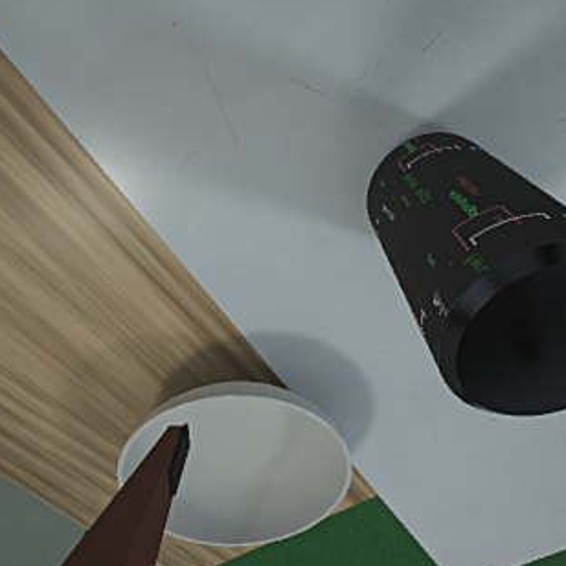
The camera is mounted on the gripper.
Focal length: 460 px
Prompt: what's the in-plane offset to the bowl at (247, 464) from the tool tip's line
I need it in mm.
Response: Left 58 mm, then down 153 mm

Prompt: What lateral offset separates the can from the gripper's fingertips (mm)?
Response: Right 32 mm

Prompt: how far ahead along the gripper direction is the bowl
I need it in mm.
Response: 162 mm

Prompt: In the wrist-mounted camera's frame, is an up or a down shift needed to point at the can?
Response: Up

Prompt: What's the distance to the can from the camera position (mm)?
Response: 123 mm

